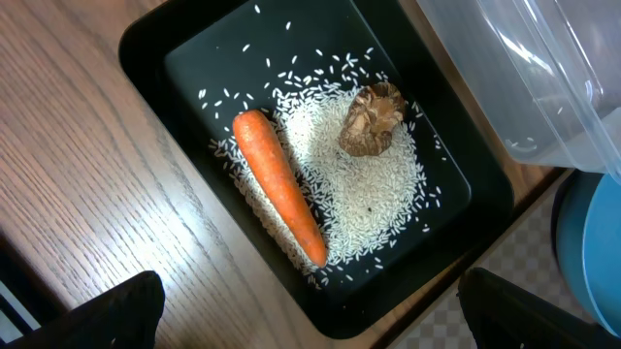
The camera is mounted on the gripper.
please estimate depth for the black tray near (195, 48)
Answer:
roughly 0.246 m
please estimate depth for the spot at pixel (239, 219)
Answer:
roughly 0.241 m
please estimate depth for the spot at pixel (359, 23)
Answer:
roughly 0.260 m
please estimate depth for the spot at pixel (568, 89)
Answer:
roughly 0.186 m
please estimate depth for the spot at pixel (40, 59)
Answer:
roughly 0.234 m
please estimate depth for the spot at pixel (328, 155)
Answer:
roughly 0.260 m
